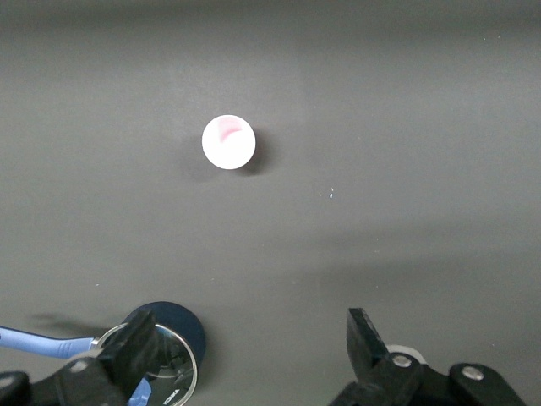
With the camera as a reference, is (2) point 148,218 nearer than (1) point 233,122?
No

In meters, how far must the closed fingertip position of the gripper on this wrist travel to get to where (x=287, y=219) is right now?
0.404

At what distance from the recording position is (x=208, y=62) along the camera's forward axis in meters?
0.527

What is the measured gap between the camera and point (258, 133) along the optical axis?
544mm

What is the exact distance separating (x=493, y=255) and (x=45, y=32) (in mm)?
837

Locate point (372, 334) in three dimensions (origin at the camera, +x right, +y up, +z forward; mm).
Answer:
(38, -49, 125)

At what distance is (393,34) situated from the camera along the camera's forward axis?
0.513 meters

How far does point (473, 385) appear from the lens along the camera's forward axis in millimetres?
92

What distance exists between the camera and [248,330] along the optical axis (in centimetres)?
59.8

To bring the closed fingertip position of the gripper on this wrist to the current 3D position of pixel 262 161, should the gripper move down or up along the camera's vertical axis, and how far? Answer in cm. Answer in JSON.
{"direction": "up", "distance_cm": 13.7}

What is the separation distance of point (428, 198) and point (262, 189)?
283 mm

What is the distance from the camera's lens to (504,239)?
0.562 m

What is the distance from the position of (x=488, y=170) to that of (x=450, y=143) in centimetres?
8.0

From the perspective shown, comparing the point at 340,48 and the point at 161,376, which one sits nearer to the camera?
the point at 340,48

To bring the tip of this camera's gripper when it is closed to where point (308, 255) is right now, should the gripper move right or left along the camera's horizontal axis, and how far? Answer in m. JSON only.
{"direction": "right", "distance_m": 0.071}

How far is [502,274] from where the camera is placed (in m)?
0.572

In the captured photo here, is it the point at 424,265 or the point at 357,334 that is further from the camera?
the point at 424,265

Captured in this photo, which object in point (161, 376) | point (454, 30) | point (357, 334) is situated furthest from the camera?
point (161, 376)

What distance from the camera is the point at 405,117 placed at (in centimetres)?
53.3

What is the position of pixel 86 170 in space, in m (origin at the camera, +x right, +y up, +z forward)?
(-0.320, 0.062, 0.558)

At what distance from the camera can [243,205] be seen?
56.3 centimetres

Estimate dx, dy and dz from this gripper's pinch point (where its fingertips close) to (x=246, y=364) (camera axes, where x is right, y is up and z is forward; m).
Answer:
(-0.040, -0.232, 0.445)

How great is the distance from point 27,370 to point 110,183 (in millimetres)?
401

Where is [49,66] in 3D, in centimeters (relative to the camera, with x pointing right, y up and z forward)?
(-36.7, 23.0, 53.2)

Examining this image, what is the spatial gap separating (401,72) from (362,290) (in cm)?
37.2

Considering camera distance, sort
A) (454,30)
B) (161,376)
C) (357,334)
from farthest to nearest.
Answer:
(161,376) → (454,30) → (357,334)

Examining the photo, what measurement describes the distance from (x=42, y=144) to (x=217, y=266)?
364 millimetres
